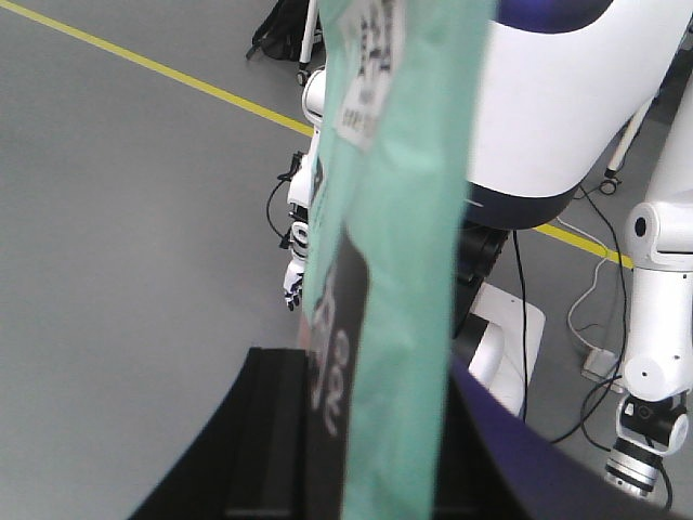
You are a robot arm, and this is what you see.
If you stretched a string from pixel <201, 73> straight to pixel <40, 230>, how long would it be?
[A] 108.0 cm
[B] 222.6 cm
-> A
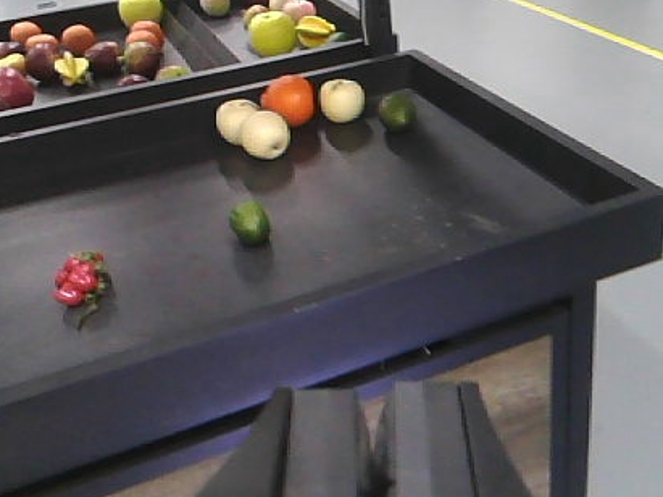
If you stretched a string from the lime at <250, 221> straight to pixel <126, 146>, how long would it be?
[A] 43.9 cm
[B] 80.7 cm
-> A
